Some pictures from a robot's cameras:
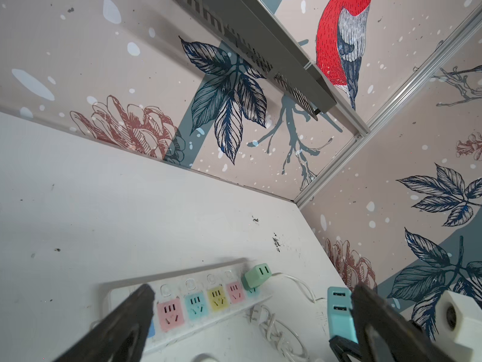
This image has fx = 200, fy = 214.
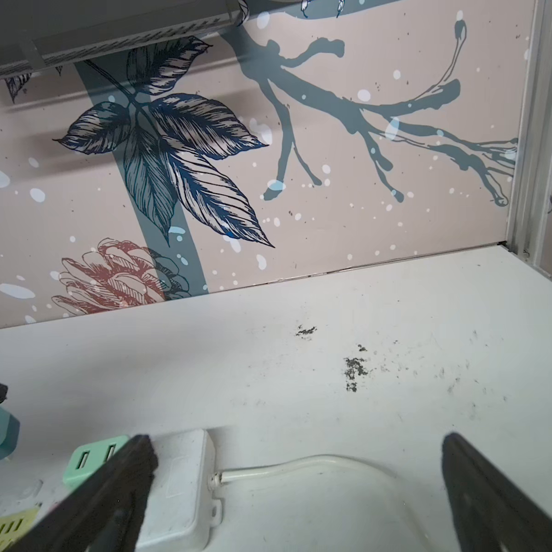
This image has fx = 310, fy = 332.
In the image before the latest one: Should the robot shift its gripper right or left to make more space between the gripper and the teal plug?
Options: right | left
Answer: left
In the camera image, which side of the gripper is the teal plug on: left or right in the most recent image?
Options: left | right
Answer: left
